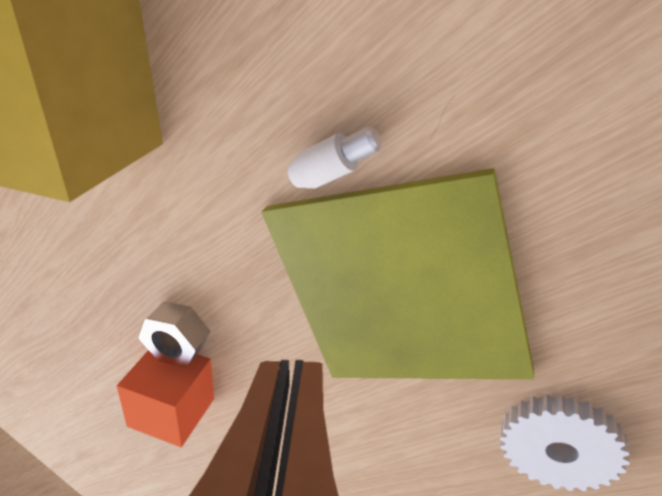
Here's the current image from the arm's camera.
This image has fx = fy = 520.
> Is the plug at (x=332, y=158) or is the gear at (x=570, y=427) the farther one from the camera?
the gear
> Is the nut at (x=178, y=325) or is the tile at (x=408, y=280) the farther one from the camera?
the nut
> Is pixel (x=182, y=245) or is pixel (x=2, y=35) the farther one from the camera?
pixel (x=182, y=245)
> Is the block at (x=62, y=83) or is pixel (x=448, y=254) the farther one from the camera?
pixel (x=448, y=254)
